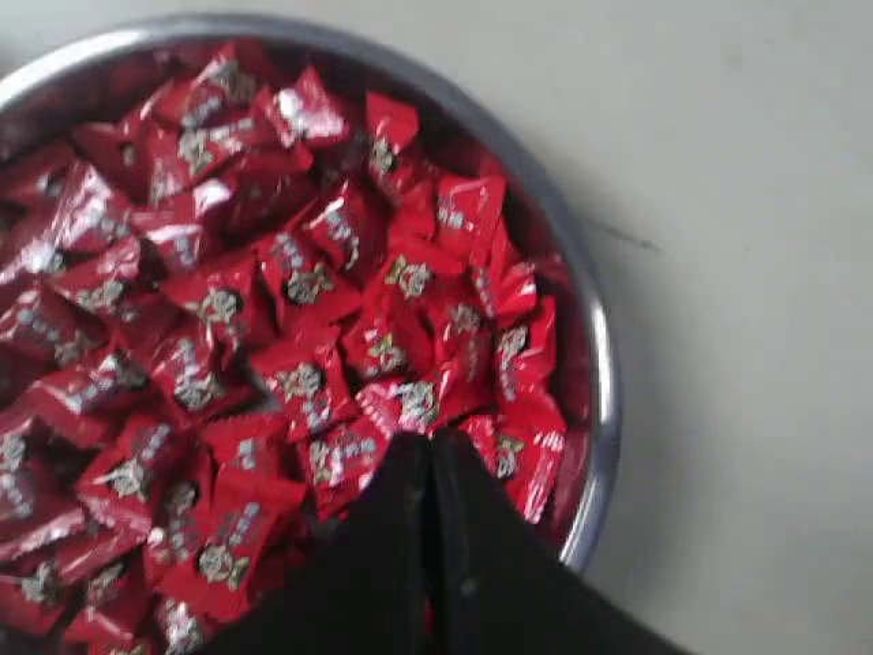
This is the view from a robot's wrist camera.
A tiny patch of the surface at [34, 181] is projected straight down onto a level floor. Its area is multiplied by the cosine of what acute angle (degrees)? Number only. 6
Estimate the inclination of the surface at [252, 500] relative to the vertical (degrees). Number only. 55
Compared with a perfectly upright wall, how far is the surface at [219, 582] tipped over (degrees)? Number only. 68
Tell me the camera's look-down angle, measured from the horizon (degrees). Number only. 89
